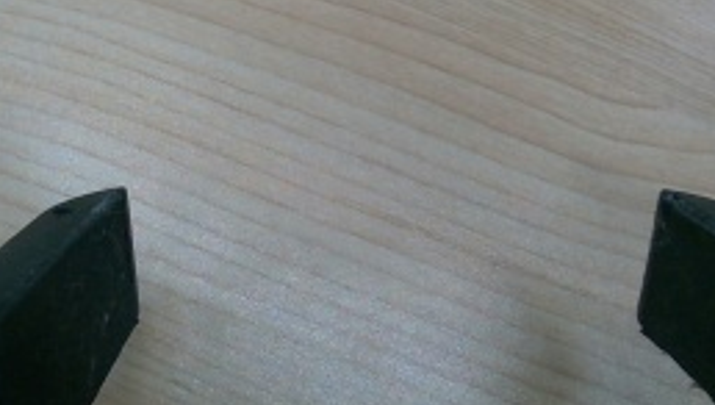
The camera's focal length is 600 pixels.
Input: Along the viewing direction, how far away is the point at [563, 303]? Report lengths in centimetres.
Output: 12.1
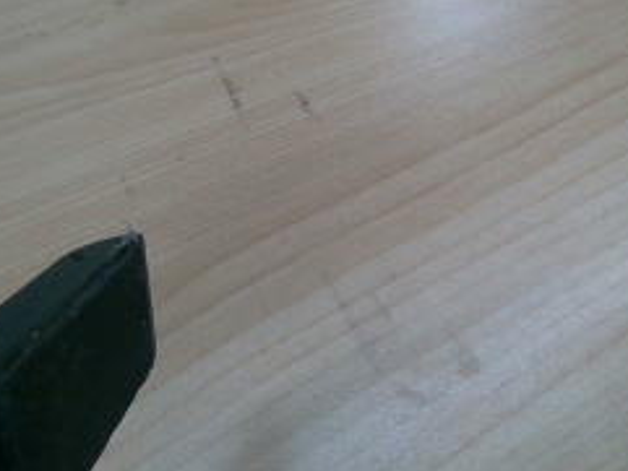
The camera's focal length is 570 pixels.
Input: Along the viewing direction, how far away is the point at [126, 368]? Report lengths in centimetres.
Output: 8.8
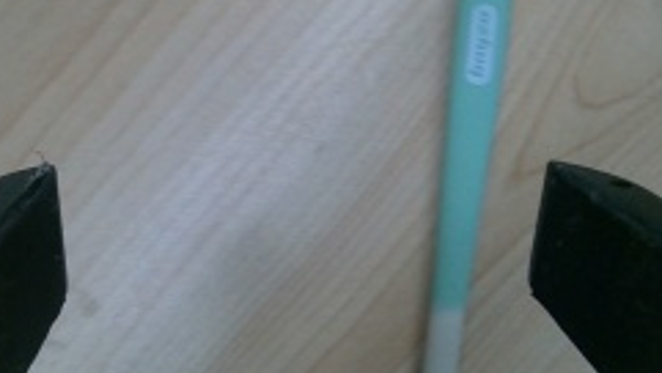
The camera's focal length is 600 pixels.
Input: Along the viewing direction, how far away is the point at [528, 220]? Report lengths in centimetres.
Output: 18.4
